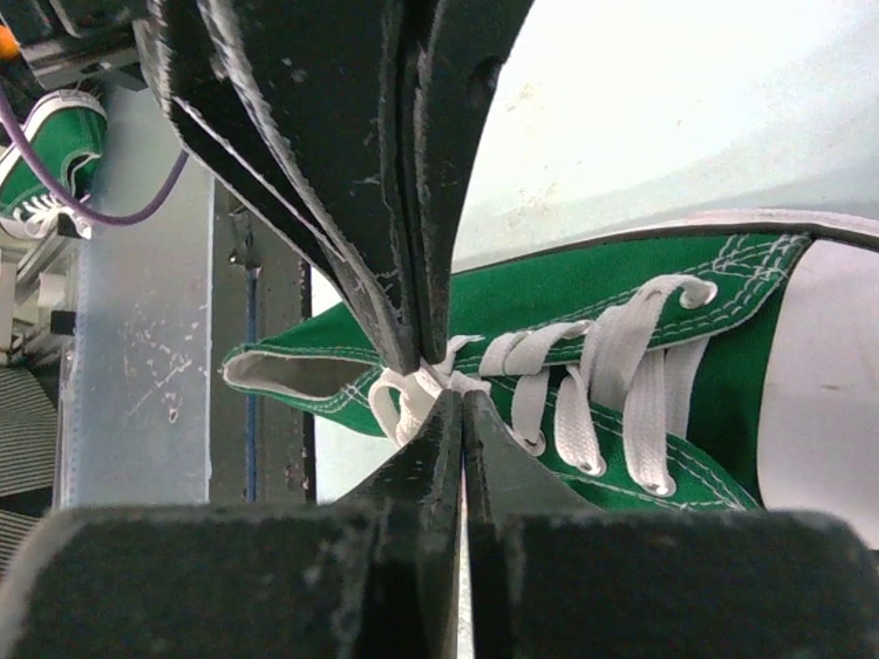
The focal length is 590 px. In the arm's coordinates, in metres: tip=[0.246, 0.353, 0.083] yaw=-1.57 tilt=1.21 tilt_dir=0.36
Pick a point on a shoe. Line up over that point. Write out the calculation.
Shoe: at (740, 360)
Where the gripper would land: (512, 404)
Offset right in the image: about 0.057 m
Offset up in the image: about 0.008 m
Image right, in the arm's axes = (cos(yaw), sin(yaw)) = (cos(-1.57), sin(-1.57)) = (0.001, -1.000)
Image up, in the arm's axes = (-sin(yaw), cos(yaw)) = (1.000, 0.001)
Move = offset right * image right + offset up * image up = 0.057 * (0.001, -1.000) + 0.008 * (1.000, 0.001) = (0.008, -0.057) m
Target = tip + move = (0.246, 0.353) + (0.008, -0.057) = (0.254, 0.296) m
Distance to move = sqrt(0.008^2 + (-0.057)^2) = 0.058 m
Lined up already (within 0.02 m)? 0.058 >= 0.02, so no
